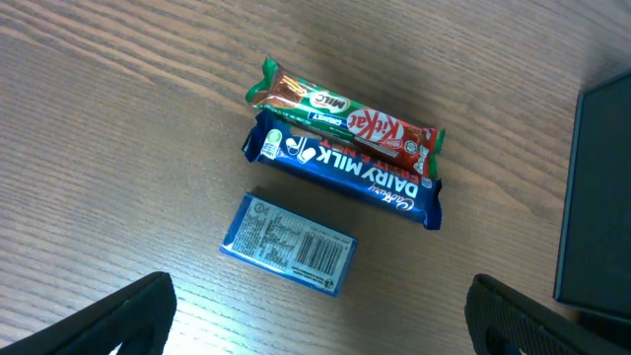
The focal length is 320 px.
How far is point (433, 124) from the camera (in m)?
0.250
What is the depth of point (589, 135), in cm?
25.5
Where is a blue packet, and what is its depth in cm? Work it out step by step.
Location: (274, 240)
Edge pixels: (232, 221), (347, 270)
Span in pixels = √((347 − 232)² + (270 − 221)²) = 125 px
Real span ≈ 7.6 cm
Distance from the camera = focal length × real span / span in pixels = 320 × 7.6 / 125 = 19.5 cm
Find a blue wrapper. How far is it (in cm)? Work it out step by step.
Location: (310, 157)
Edge pixels: (251, 132), (441, 210)
Span in pixels = √((441 − 251)² + (210 − 132)²) = 205 px
Real span ≈ 13.9 cm
Distance from the camera = focal length × real span / span in pixels = 320 × 13.9 / 205 = 21.7 cm
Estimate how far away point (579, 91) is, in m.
0.279
